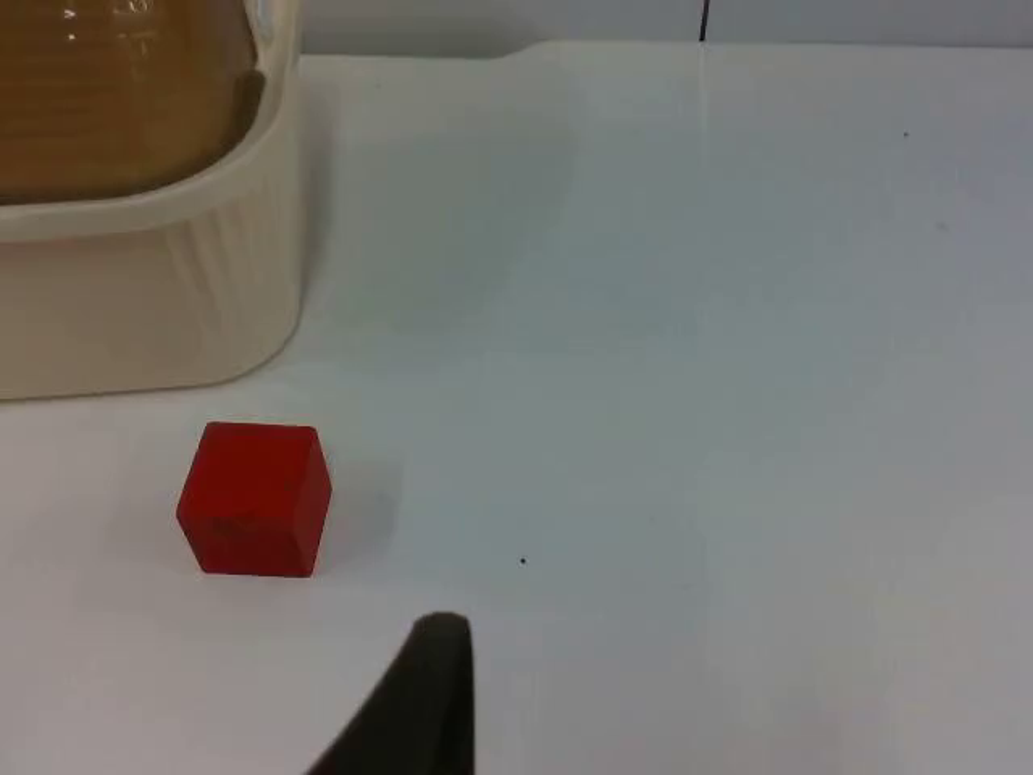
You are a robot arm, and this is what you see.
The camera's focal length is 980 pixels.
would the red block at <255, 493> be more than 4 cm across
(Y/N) Y
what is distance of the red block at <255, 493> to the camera 408 mm
